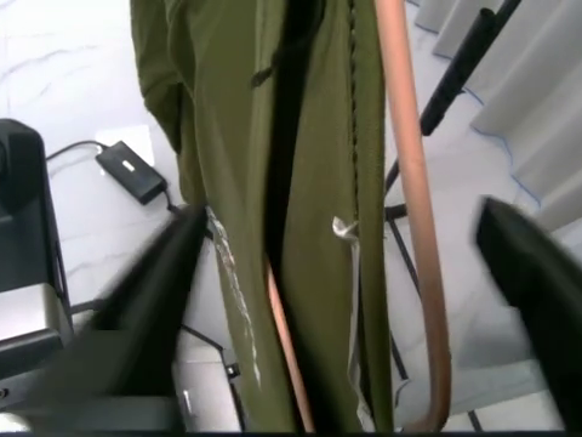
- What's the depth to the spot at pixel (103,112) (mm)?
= 1304
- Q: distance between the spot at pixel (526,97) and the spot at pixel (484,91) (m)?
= 0.24
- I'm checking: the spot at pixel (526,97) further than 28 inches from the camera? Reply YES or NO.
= YES
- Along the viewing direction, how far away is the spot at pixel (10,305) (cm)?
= 40
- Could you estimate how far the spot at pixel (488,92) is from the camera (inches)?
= 58
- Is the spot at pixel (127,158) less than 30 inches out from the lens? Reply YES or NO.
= NO
